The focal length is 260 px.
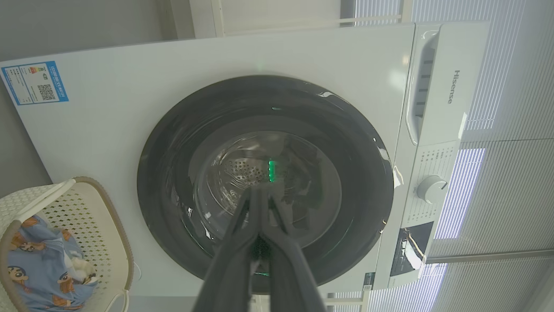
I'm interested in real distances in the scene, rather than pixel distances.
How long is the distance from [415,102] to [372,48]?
0.125m

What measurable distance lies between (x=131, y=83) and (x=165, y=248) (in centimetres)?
33.4

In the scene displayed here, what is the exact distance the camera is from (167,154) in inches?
17.98

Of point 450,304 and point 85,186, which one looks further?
point 450,304

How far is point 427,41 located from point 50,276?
765 mm

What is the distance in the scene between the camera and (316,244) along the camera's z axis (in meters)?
0.568

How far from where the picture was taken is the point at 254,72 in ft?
1.391

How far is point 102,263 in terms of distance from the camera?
1.867 ft

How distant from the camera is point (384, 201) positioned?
49.2 cm

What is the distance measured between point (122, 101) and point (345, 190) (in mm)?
439

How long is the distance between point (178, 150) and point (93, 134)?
16.7 cm

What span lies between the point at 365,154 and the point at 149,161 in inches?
14.98

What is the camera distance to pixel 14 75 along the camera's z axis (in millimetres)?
425

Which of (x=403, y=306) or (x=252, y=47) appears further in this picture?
(x=403, y=306)

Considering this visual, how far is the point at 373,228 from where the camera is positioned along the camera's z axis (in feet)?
1.697

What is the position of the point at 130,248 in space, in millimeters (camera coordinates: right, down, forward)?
(-343, 218, 590)

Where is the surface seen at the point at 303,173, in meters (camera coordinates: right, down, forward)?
(0.054, 0.035, 0.533)

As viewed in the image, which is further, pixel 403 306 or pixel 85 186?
pixel 403 306

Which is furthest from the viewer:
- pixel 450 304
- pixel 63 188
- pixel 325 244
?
pixel 450 304

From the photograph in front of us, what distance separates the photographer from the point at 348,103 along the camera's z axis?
43.0cm

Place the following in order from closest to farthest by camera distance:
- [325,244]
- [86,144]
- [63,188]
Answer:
[63,188] < [86,144] < [325,244]

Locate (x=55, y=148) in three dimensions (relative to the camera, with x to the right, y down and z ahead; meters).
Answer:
(-0.428, -0.015, 0.480)

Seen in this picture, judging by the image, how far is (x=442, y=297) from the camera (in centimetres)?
199.7
